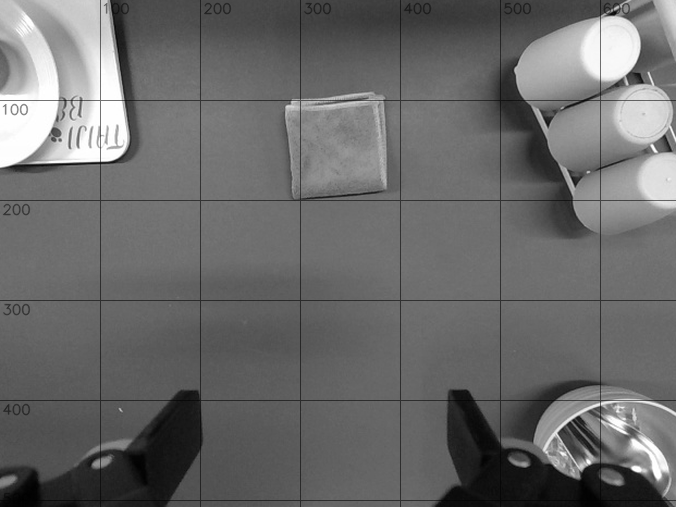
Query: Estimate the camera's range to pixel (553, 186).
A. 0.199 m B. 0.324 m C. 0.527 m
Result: C
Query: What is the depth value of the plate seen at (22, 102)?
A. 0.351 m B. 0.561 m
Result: B
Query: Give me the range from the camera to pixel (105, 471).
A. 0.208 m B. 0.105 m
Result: B
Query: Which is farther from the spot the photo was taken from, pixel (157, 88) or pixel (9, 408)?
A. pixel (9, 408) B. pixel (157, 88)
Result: A
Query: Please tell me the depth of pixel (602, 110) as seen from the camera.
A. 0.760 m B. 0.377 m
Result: B
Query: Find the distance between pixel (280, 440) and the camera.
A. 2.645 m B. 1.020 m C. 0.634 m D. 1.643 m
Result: C
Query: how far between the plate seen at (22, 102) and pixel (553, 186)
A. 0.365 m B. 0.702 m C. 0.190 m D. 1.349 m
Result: B
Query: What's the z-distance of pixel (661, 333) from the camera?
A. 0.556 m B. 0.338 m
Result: A
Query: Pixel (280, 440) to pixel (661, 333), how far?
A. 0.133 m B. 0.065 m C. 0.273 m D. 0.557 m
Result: D
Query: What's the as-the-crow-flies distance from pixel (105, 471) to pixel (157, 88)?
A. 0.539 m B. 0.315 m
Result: A
